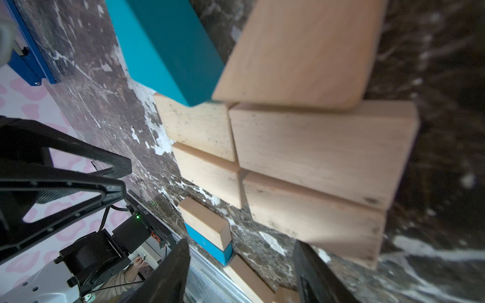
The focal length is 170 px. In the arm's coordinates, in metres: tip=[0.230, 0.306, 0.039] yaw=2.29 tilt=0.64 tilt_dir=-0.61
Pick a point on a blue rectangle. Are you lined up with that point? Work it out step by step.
Blue rectangle: at (223, 256)
Spot straight below the gripper: (268, 209)
Offset right in the picture ≈ -0.037 m
Offset up in the picture ≈ -0.087 m
Picture right, in the arm's axes = (cos(yaw), sin(yaw)) = (cos(2.29), sin(2.29)) = (-0.659, 0.752)
Picture up, in the arm's axes = (-sin(yaw), cos(yaw)) = (-0.752, -0.659)
Move = offset right × picture right + offset up × picture up = -0.037 × (-0.659, 0.752) + (-0.087) × (-0.752, -0.659) = (0.090, 0.030) m
New position = tip + move = (0.230, 0.306) + (0.090, 0.030) = (0.320, 0.336) m
Length of the move = √(0.090² + 0.030²) = 0.095 m
Lined up (within 0.02 m)? 0.095 ≥ 0.02, so no
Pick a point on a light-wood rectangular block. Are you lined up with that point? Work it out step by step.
Light-wood rectangular block: at (213, 173)
Spot straight below the gripper: (268, 209)
Offset right in the picture ≈ -0.033 m
Offset up in the picture ≈ 0.025 m
Picture right, in the arm's axes = (cos(yaw), sin(yaw)) = (cos(2.29), sin(2.29)) = (-0.659, 0.752)
Picture up, in the arm's axes = (-sin(yaw), cos(yaw)) = (-0.752, -0.659)
Move = offset right × picture right + offset up × picture up = -0.033 × (-0.659, 0.752) + 0.025 × (-0.752, -0.659) = (0.003, -0.041) m
New position = tip + move = (0.230, 0.306) + (0.003, -0.041) = (0.233, 0.265) m
Length of the move = √(0.003² + (-0.041)²) = 0.041 m
Lined up (within 0.02 m)? 0.041 ≥ 0.02, so no
